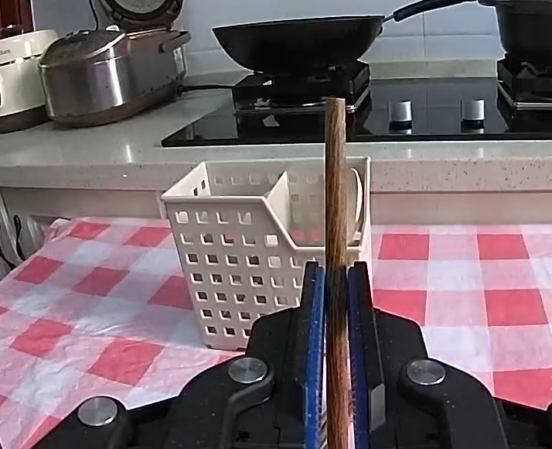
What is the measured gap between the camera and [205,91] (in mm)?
1121

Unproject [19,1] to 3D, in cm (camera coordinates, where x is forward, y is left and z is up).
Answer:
(122.1, 82.6, 65.2)

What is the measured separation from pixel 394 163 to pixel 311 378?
18.63 inches

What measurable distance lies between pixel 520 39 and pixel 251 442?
76.5cm

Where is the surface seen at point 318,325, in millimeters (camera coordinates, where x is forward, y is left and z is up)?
(99, -9, -21)

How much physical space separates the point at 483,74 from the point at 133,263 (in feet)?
2.746

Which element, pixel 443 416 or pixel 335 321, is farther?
pixel 335 321

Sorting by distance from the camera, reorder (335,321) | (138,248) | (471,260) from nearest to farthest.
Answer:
(335,321), (471,260), (138,248)

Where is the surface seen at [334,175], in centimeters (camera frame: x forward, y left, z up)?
(12.4, -1.5, 1.3)

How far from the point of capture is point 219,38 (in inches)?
31.02

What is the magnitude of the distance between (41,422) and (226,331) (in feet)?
0.602

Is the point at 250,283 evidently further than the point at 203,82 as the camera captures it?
No

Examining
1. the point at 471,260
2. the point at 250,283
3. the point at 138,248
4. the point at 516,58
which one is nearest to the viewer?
the point at 250,283

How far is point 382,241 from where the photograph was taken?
0.555m

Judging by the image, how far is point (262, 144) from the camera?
2.118 ft

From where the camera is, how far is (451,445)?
63 mm

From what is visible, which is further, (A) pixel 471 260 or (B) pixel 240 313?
(A) pixel 471 260

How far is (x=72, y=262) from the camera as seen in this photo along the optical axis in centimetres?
60.2

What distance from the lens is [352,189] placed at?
0.378m

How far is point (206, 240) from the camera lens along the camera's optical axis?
36.5cm

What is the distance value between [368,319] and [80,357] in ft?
1.305

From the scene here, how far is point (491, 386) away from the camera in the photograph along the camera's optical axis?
323 mm

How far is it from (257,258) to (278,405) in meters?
0.283
